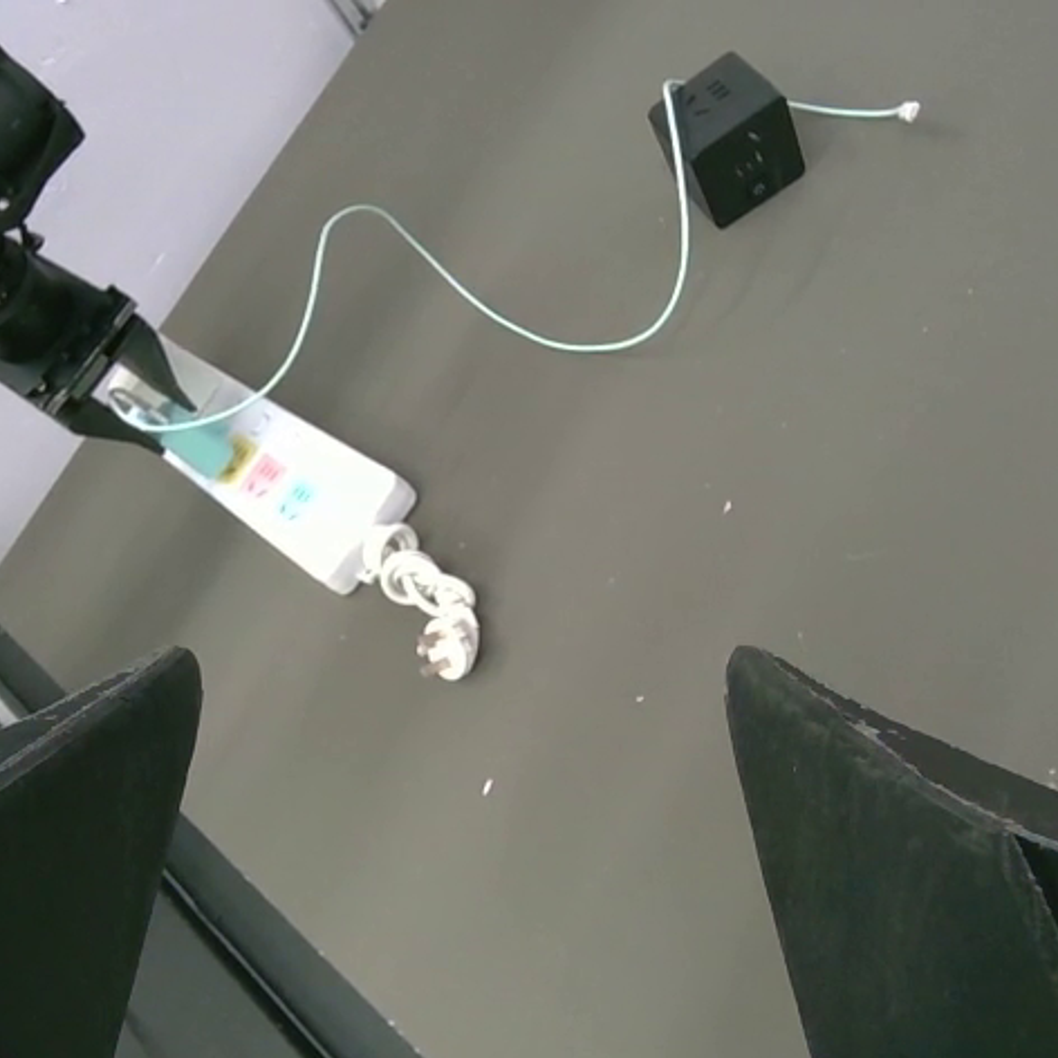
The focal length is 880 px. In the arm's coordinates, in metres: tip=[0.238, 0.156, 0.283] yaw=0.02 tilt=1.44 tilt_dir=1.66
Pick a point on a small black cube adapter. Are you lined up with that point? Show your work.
Small black cube adapter: at (736, 122)
Spot straight below the gripper: (785, 901)
Gap right in the picture ≈ 0.059 m, after correcting for the viewing angle (in raw pixels, the point is left of the landing spot)
Gap up in the picture ≈ 0.381 m
Picture right, in the arm's axes = (cos(yaw), sin(yaw)) = (cos(0.02), sin(0.02)) = (1.000, 0.020)
Picture up, in the arm's axes = (-sin(yaw), cos(yaw)) = (-0.020, 1.000)
Move = gap right * picture right + gap up * picture up = 0.059 * (1.000, 0.020) + 0.381 * (-0.020, 1.000) = (0.051, 0.382) m
New position = tip + move = (0.238, 0.156) + (0.051, 0.382) = (0.289, 0.538) m
Length of the move = sqrt(0.051^2 + 0.382^2) = 0.385 m
Lined up (within 0.02 m)? 0.385 >= 0.02, so no
